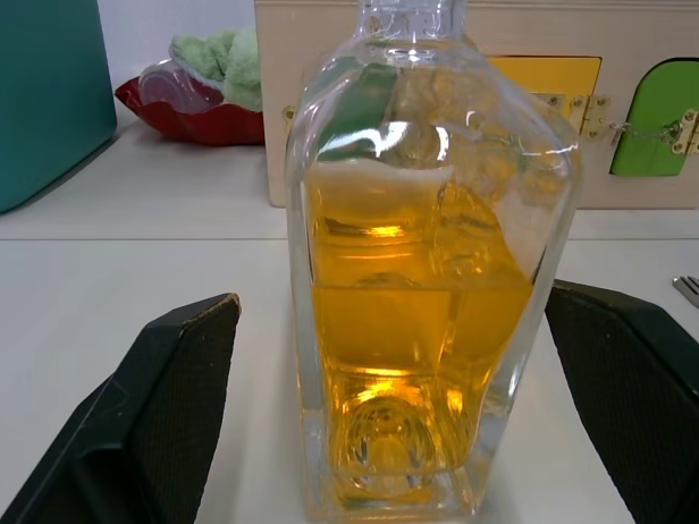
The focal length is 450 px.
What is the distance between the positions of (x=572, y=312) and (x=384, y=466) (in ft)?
0.213

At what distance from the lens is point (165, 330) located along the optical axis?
7.4cm

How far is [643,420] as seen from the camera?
0.221ft

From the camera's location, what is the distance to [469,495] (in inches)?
5.15

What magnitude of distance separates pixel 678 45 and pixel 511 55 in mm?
100

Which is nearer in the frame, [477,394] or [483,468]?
[477,394]

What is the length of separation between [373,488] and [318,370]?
0.043 metres

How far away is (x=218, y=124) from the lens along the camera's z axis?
38.4cm

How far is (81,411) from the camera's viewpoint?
0.199 feet

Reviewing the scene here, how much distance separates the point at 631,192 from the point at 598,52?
10.0 cm

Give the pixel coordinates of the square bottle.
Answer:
(428, 272)

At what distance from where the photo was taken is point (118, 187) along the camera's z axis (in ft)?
1.126

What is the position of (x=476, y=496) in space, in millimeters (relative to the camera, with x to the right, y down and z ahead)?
(38, 70, 132)

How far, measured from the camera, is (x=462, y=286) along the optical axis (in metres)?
0.090

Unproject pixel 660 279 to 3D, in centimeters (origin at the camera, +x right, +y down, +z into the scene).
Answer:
(17.2, 1.0, 24.3)

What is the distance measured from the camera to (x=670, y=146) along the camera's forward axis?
0.290m

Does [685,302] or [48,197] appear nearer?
[685,302]
